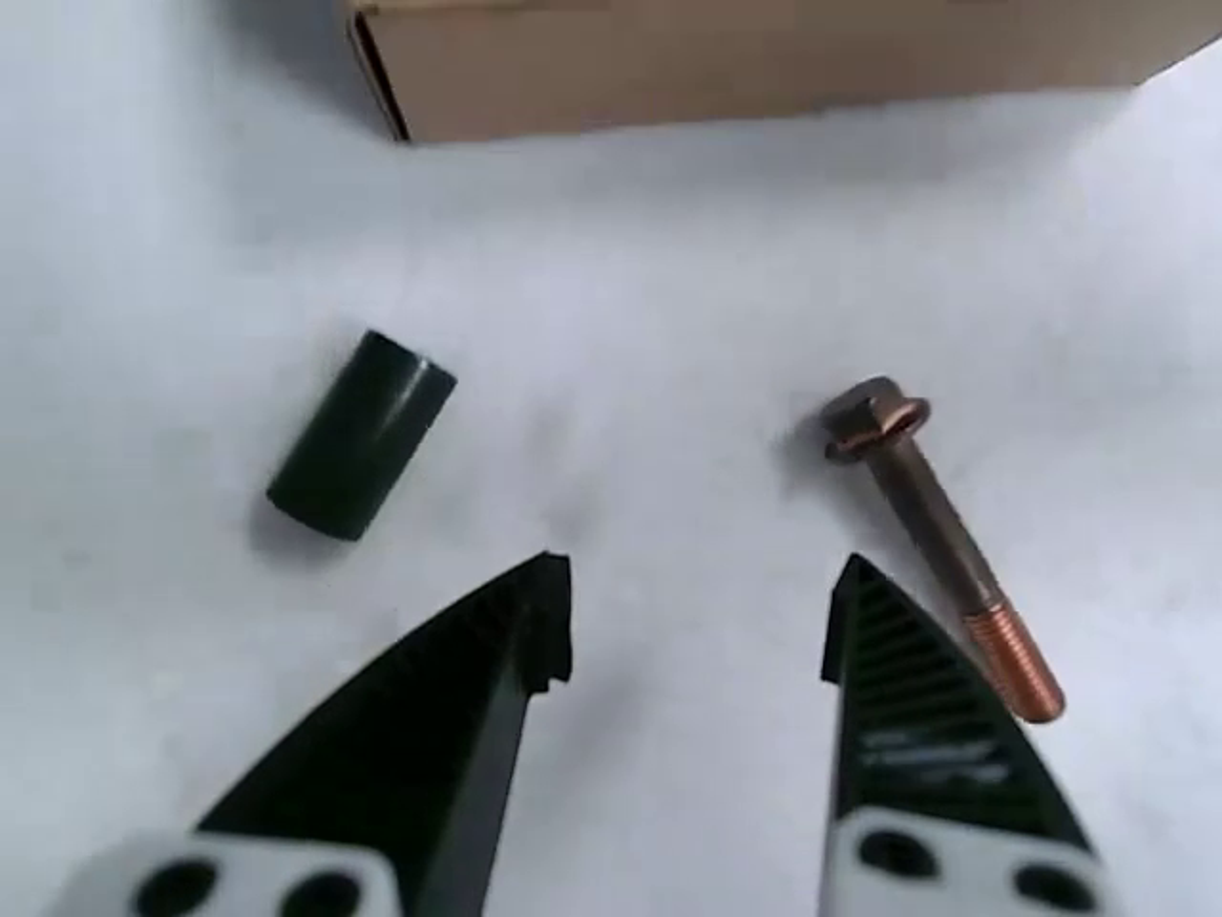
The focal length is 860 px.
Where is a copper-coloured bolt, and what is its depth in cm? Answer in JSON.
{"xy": [942, 543], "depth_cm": 16.5}
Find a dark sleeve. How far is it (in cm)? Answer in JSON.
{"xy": [359, 436], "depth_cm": 14.8}
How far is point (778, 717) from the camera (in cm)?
17.0
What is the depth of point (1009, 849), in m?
0.075
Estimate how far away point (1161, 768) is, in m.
0.178
